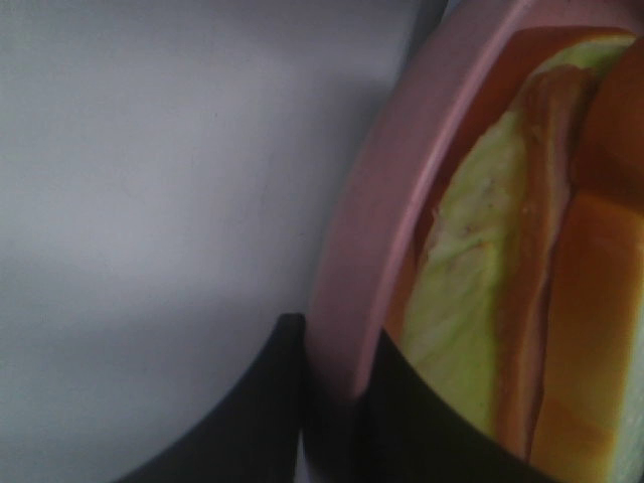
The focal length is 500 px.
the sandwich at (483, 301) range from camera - 13.0 centimetres
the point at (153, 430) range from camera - 20.7 centimetres
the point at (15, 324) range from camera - 17.1 centimetres
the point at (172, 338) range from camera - 20.5 centimetres
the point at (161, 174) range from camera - 19.2 centimetres
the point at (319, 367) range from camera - 9.1 centimetres
